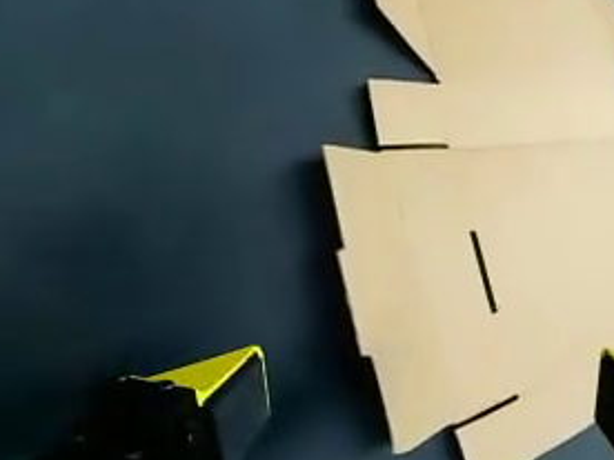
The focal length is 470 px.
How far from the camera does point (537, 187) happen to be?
249mm

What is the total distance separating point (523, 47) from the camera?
0.891ft

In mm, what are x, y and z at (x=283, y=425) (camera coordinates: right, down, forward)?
(-14, 83, 189)

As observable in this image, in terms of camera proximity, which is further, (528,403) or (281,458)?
(528,403)

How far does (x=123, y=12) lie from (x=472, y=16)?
21.1 centimetres

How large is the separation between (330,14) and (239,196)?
114 mm

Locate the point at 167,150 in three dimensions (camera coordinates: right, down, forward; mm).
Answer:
(-63, -34, 201)

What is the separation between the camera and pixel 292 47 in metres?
0.23

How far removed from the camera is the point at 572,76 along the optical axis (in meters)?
0.28

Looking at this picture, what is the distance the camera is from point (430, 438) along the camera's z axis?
0.20m

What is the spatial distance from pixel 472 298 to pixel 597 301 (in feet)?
0.31

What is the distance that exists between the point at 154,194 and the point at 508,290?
0.589 feet

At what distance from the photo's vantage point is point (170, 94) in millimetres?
207

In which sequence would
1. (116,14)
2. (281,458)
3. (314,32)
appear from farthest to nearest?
(314,32), (116,14), (281,458)

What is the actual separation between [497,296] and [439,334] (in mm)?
40

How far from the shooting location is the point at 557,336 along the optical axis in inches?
9.09

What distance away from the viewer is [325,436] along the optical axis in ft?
0.63

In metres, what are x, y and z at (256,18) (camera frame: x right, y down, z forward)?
(-0.030, -0.107, 0.226)

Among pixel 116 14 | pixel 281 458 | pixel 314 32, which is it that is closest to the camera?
pixel 281 458

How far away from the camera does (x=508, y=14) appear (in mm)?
275

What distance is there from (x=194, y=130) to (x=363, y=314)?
0.360 ft

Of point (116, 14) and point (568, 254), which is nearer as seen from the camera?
point (116, 14)

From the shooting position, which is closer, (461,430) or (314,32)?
(461,430)
